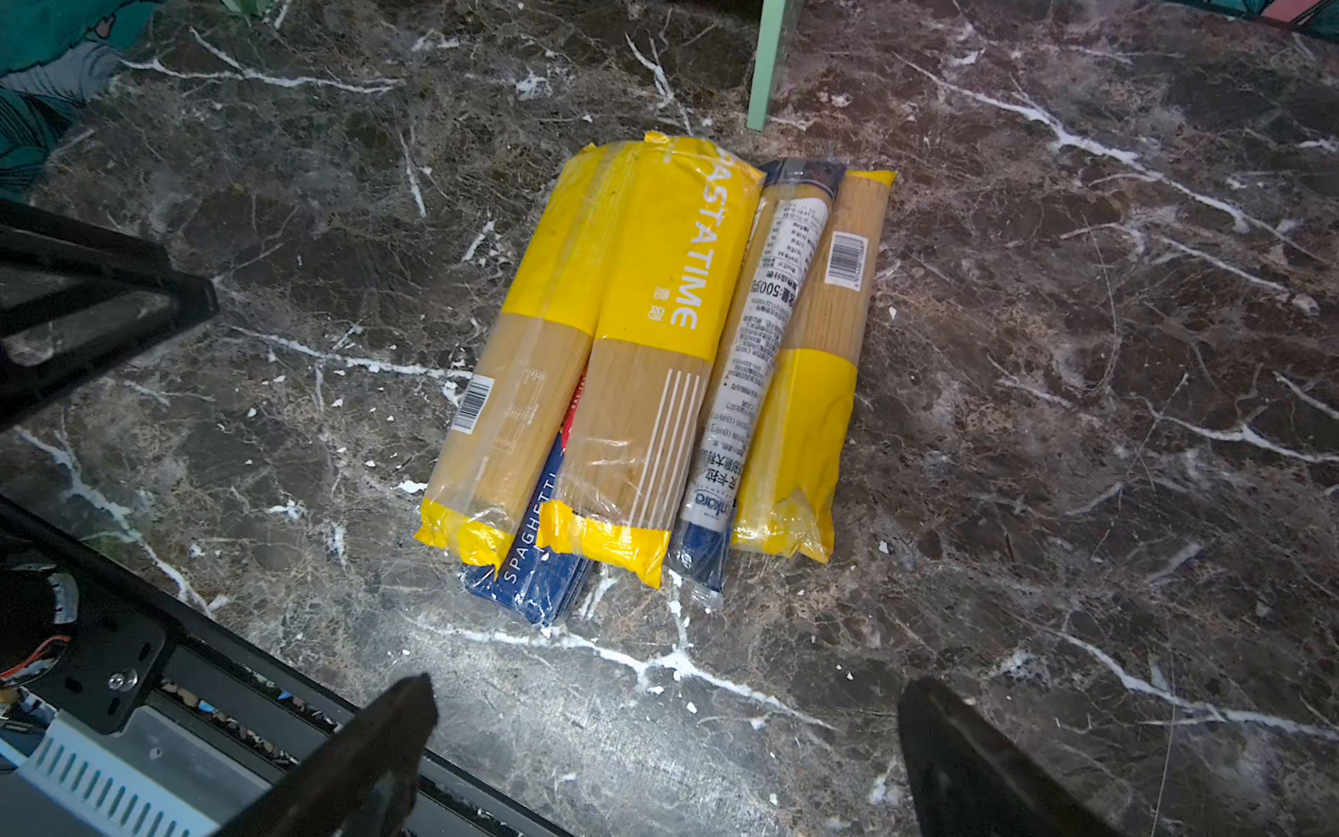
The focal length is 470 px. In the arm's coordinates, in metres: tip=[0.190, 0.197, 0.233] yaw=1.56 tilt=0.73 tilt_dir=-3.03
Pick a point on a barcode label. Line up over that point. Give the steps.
Barcode label: pixel (848, 245)
Spot straight below the gripper: (693, 605)
Offset right in the picture ≈ 0.111 m
Offset up in the picture ≈ 0.220 m
Picture right, in the arm's axes = (cos(yaw), sin(yaw)) = (cos(1.56), sin(1.56)) = (0.011, 1.000)
Picture up, in the arm's axes = (-sin(yaw), cos(yaw)) = (-1.000, 0.011)
Move = offset right × picture right + offset up × picture up = 0.111 × (0.011, 1.000) + 0.220 × (-1.000, 0.011) = (-0.219, 0.113) m
Goal = tip + move = (0.190, 0.197) + (-0.219, 0.113) = (-0.029, 0.310) m
Length of the move = √((-0.219)² + 0.113²) = 0.246 m
Lined up to begin with (within 0.02 m)? 0.246 ≥ 0.02, so no
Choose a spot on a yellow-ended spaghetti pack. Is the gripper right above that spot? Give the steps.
Yellow-ended spaghetti pack: pixel (676, 254)
Spot straight below the gripper: (693, 605)
Offset right in the picture ≈ -0.004 m
Offset up in the picture ≈ 0.201 m
Picture right, in the arm's axes = (cos(yaw), sin(yaw)) = (cos(1.56), sin(1.56)) = (0.011, 1.000)
Picture up, in the arm's axes = (-sin(yaw), cos(yaw)) = (-1.000, 0.011)
Move = offset right × picture right + offset up × picture up = -0.004 × (0.011, 1.000) + 0.201 × (-1.000, 0.011) = (-0.201, -0.002) m
Goal = tip + move = (0.190, 0.197) + (-0.201, -0.002) = (-0.011, 0.195) m
Length of the move = √((-0.201)² + (-0.002)²) = 0.201 m
Lined up (within 0.02 m)? 0.201 ≥ 0.02, so no
